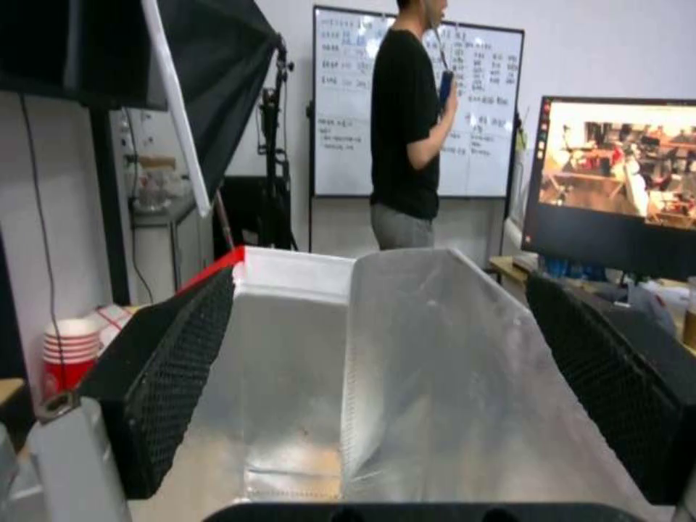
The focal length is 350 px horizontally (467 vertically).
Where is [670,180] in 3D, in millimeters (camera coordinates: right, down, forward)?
(875, -160, 939)

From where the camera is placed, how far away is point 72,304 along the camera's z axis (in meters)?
1.020

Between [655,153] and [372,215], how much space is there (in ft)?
3.061

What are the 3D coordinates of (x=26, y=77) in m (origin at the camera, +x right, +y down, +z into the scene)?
(-0.588, -0.251, 0.637)

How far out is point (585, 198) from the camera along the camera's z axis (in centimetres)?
102.3

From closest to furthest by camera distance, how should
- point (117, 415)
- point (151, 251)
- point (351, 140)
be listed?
point (117, 415) < point (151, 251) < point (351, 140)

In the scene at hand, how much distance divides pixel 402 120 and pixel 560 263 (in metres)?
0.663

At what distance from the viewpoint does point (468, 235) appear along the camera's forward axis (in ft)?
8.637

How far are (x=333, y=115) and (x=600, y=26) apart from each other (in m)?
2.045

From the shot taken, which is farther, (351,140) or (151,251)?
(351,140)

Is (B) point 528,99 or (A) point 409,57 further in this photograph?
(B) point 528,99

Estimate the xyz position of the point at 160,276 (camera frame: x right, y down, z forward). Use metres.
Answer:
(-0.820, 0.055, 1.526)

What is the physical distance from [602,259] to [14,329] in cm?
146.6

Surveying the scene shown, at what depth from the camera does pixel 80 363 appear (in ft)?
2.881

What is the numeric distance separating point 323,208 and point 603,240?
1.681 m

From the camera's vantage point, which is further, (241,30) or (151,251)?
(151,251)

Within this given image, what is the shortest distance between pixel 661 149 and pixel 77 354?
62.68 inches

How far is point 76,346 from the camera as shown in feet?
2.884

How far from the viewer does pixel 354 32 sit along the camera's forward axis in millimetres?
2089

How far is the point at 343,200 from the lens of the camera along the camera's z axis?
2.419 m

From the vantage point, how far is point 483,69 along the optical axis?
7.583 feet

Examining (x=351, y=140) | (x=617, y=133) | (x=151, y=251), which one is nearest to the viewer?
(x=617, y=133)

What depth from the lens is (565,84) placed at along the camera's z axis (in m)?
2.569
